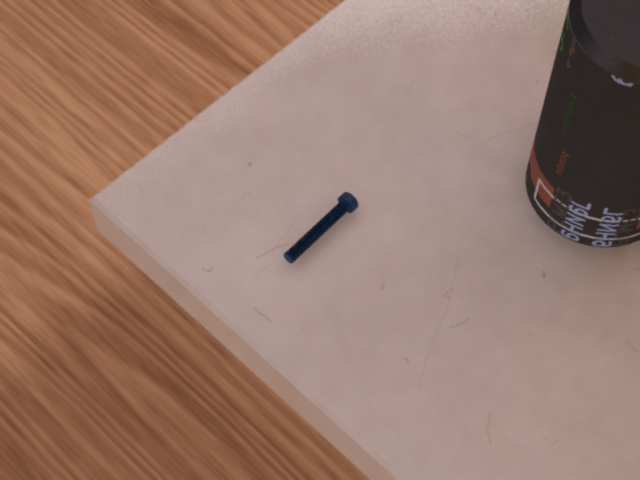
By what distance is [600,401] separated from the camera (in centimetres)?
51.2

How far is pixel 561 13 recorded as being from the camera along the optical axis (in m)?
0.622

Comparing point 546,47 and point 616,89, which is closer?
point 616,89

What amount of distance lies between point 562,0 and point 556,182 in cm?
14.2

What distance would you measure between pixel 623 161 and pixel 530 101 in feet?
0.364

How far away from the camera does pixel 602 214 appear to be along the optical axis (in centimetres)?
52.3

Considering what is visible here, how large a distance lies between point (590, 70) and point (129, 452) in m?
0.814

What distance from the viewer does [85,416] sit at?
1.194m

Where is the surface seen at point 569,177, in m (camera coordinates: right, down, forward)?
(0.104, -0.026, 0.514)

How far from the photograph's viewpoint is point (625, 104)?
461 mm

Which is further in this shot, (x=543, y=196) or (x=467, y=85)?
(x=467, y=85)

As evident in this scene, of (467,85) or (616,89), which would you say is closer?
(616,89)

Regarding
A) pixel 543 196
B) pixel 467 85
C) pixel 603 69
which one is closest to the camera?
pixel 603 69

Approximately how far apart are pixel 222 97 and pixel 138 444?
2.149 feet

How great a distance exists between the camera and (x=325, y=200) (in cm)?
56.3

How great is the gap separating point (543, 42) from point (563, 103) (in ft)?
0.430

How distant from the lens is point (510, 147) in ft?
1.899

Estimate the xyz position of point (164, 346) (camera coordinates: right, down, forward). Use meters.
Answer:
(-0.156, 0.107, 1.233)

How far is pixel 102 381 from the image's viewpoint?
3.981ft

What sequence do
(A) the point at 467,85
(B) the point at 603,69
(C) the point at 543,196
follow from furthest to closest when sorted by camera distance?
(A) the point at 467,85
(C) the point at 543,196
(B) the point at 603,69

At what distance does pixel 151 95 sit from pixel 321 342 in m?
0.915

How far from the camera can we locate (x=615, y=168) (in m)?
0.495

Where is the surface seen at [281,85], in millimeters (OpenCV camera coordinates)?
(-19, -75, 598)
